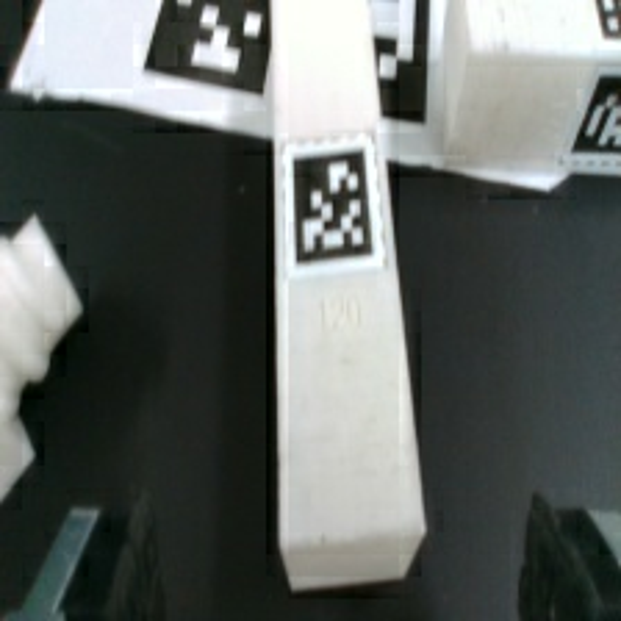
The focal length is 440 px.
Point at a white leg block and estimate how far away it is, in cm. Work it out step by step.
Position in the image: (345, 334)
Endpoints: (275, 296), (397, 293)
Size in the image = sqrt((397 - 275)^2 + (296 - 293)^2) = 122 px
Real size: about 3.0 cm
Distance = focal length * real size / size in the image = 440 * 3.0 / 122 = 10.8 cm
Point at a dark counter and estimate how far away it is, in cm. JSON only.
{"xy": [167, 417], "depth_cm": 13.0}
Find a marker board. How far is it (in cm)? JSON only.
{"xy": [223, 42], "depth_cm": 17.3}
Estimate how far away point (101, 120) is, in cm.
16.4
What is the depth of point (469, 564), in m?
0.116
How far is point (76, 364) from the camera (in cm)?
13.6
